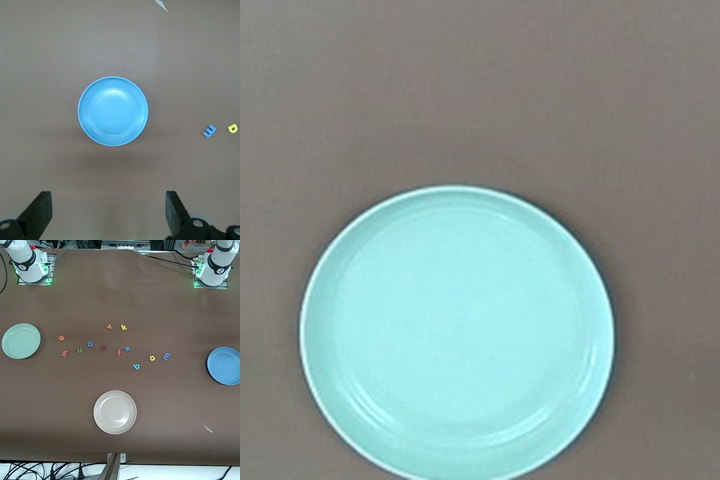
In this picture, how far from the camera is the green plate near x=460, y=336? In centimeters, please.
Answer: 58.9 cm.
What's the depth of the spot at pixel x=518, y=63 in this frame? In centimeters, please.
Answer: 55.2 cm.
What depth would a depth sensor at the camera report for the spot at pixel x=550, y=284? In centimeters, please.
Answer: 57.5 cm.
